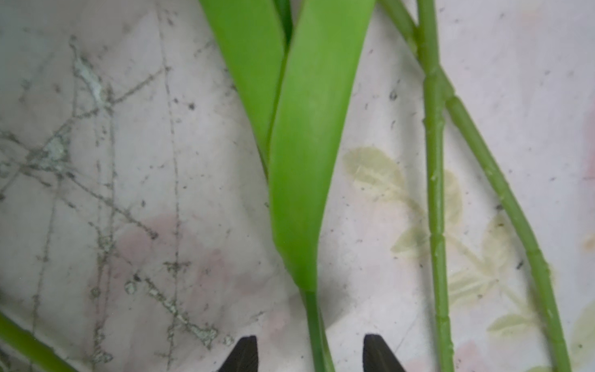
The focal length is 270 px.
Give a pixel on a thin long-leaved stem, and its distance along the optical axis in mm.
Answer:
(313,314), 105 mm

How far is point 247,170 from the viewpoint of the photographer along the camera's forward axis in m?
0.094

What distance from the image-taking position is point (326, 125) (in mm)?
70

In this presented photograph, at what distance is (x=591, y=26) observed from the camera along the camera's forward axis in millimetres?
91

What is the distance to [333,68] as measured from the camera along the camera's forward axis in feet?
0.215

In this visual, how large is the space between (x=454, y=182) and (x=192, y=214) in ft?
0.316

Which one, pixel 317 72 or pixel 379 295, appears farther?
pixel 379 295

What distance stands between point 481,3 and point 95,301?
163 mm

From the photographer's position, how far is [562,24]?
90 mm

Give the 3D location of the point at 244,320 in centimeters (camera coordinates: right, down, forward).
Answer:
(-2.1, 5.0, 10.7)

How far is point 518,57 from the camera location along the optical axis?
9.2 cm

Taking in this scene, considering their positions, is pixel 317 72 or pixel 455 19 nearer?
pixel 317 72

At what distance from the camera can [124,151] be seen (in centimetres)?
9.0

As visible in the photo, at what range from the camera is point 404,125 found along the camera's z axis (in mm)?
94

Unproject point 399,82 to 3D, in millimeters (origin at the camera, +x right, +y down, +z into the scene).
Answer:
(34, -32, 91)

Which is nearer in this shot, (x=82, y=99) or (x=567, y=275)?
(x=82, y=99)

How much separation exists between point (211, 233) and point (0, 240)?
67 mm

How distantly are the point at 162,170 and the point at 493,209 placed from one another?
0.123 metres
